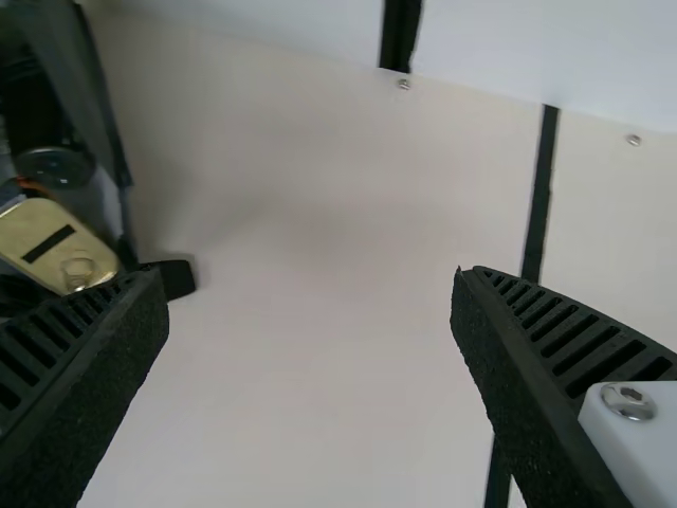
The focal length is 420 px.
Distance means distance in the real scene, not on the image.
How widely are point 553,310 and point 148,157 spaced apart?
1.467 ft

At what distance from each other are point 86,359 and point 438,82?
0.488m

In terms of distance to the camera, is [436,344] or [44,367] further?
[436,344]

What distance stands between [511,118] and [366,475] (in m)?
0.390

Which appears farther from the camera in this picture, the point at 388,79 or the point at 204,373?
the point at 388,79

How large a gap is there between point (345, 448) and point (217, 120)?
359mm

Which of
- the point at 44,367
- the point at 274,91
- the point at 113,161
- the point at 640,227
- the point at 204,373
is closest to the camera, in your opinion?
the point at 44,367

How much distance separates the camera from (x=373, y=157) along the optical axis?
439 millimetres

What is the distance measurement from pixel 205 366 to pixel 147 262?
0.386 ft

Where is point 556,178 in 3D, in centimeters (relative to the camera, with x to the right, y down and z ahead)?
(22.5, -7.8, 42.7)

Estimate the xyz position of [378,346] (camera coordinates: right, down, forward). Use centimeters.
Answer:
(3.4, 8.0, 35.8)

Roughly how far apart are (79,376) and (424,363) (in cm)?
31.1

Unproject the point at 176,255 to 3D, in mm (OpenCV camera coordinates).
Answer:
(-155, 2, 395)

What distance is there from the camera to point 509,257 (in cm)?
39.1

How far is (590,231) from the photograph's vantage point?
1.320ft

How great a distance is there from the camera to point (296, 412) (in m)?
0.337

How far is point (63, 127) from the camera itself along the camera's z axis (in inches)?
15.26

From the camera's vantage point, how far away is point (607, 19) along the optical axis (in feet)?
1.218

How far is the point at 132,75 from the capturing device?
0.489m

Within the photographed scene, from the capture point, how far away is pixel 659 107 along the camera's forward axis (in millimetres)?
428

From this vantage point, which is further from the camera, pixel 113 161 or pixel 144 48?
pixel 144 48

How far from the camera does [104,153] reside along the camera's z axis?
11.32 inches

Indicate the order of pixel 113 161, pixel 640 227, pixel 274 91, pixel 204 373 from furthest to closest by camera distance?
pixel 274 91 > pixel 640 227 > pixel 204 373 > pixel 113 161
